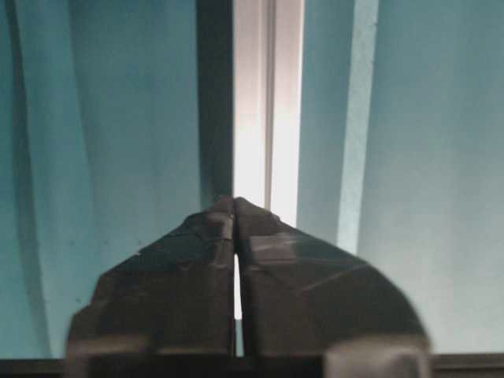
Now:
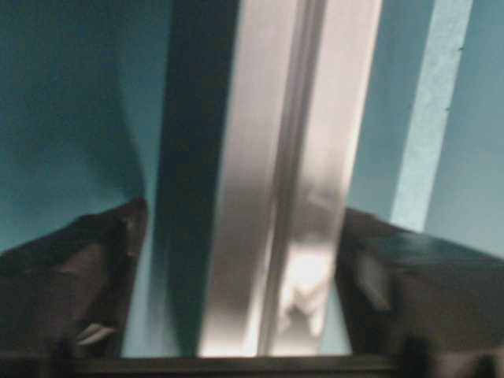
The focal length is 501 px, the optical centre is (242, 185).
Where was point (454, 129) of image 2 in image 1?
[377, 76]
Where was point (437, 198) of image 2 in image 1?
[371, 119]
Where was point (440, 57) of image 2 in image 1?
[363, 33]
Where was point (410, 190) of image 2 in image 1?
[353, 116]
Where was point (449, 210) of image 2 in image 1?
[379, 126]
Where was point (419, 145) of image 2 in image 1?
[356, 87]
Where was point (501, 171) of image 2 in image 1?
[408, 99]
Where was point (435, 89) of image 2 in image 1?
[362, 52]
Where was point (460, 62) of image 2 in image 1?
[376, 35]
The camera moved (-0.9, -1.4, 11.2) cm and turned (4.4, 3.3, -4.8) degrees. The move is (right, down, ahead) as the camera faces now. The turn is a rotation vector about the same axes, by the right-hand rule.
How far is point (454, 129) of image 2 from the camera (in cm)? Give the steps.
Same point in image 1: (377, 76)
Lens distortion: small
With the camera's turn undone = (377, 76) rotated by (-4.4, -3.3, 4.8) degrees = (352, 127)
Shift in x = 352 - 454 = -102 px
Pixels from centre = 352 - 242 = 110 px
Depth = (focal length * move right - pixels from centre * move ahead) / shift = (501 * (-0.9) - 110 * 11.2) / (-102) = (-450.9 - 1232) / (-102) = -1682.9 / (-102) = 16.5 cm
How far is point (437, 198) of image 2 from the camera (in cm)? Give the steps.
Same point in image 1: (371, 119)
Lens distortion: small
With the camera's turn undone = (371, 119) rotated by (-4.4, -3.3, 4.8) degrees = (343, 168)
Shift in x = 343 - 437 = -94 px
Pixels from centre = 343 - 242 = 101 px
Depth = (focal length * move right - pixels from centre * move ahead) / shift = (501 * (-0.9) - 101 * 11.2) / (-94) = (-450.9 - 1131.2) / (-94) = -1582.1 / (-94) = 16.8 cm
